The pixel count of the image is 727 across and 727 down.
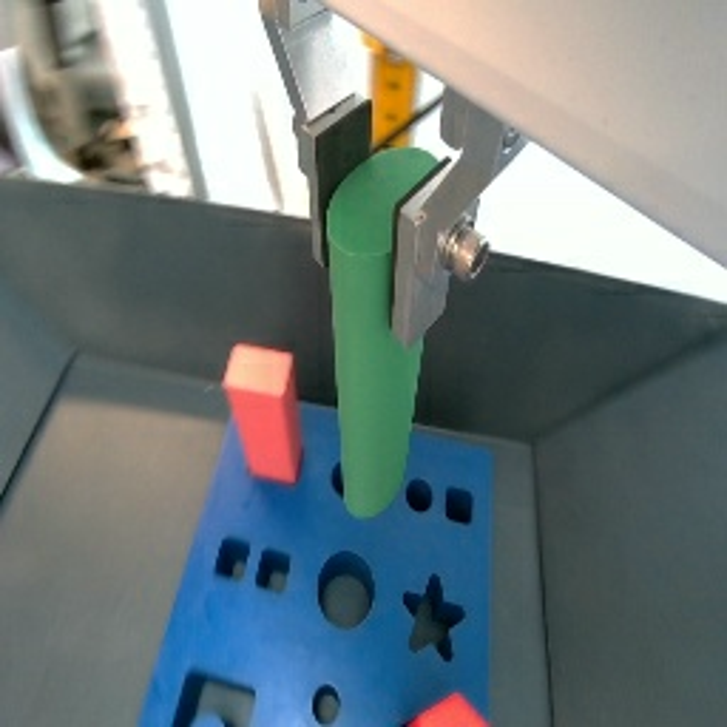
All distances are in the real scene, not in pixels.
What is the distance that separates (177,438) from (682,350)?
0.457 m

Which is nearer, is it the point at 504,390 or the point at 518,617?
the point at 518,617

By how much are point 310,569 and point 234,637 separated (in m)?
0.064

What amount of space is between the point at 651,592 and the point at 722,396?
0.406 ft

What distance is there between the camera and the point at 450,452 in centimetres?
38.4

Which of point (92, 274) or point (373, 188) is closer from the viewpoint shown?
point (373, 188)

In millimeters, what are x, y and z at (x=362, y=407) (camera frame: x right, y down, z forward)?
(3, 13, 178)

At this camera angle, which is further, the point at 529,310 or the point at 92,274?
the point at 92,274

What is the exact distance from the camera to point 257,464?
356 millimetres

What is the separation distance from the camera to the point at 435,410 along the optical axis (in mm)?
445

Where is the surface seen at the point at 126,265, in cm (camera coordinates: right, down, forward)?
(-21.2, -6.8, 40.8)

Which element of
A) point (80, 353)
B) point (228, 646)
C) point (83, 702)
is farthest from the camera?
point (80, 353)

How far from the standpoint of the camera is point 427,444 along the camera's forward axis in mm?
387

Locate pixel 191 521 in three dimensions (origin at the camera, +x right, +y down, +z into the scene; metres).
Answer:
(-0.148, 0.107, 0.400)

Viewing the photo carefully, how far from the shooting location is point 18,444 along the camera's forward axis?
0.418 meters

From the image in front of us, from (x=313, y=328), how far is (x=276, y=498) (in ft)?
0.406

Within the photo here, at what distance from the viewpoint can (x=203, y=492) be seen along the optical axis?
0.413 metres

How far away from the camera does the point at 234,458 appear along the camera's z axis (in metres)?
0.376

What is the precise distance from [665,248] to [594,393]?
0.483 ft

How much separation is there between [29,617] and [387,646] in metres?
0.294

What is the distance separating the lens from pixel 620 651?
0.321 meters

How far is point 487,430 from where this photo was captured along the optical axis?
1.465ft

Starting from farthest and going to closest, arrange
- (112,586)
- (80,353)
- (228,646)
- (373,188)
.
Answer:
(80,353) → (112,586) → (228,646) → (373,188)
